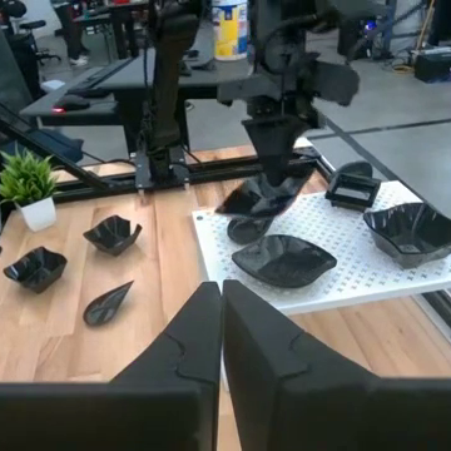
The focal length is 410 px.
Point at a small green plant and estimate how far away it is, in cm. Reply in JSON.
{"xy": [26, 186], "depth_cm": 78.8}
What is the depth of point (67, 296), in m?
0.67
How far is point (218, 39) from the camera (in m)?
1.28
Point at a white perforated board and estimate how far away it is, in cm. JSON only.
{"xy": [366, 279], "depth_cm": 44.6}
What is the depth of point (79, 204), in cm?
92.0
